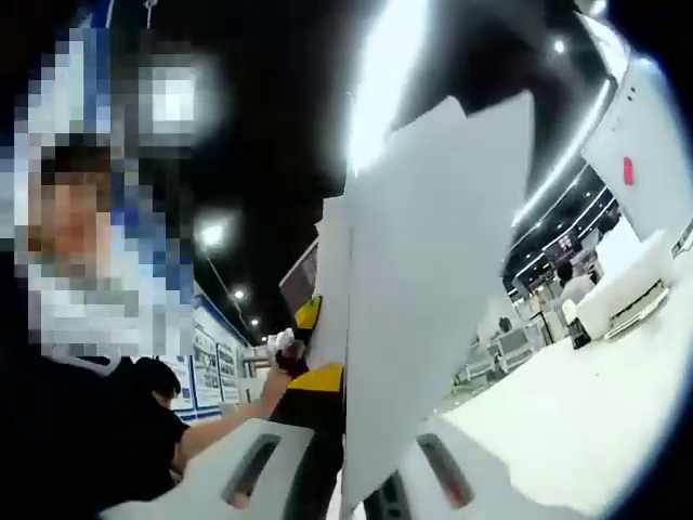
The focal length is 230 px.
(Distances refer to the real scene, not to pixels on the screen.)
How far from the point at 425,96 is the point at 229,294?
4.123 meters

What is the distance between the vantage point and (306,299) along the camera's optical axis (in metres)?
1.105

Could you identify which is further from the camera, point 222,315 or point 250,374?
point 250,374

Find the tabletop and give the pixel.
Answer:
(563,433)

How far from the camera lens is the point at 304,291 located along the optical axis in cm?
111.3

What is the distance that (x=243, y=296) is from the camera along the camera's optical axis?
3805 millimetres

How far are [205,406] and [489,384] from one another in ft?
13.396

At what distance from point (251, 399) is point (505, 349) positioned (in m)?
4.342

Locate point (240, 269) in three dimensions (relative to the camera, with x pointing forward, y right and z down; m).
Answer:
(3.212, -1.622, 0.093)

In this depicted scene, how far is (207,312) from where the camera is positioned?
2984 millimetres

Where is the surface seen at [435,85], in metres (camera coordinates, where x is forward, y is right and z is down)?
(1.614, 0.874, -1.762)

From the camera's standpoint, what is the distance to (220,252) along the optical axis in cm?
285.7

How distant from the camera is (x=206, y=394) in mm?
2096

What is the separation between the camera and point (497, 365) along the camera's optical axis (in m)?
2.623

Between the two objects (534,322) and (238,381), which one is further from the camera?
(238,381)

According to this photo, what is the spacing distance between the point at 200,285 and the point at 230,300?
0.857 meters

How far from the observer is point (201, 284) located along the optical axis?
3.105 meters

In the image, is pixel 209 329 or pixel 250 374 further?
pixel 250 374
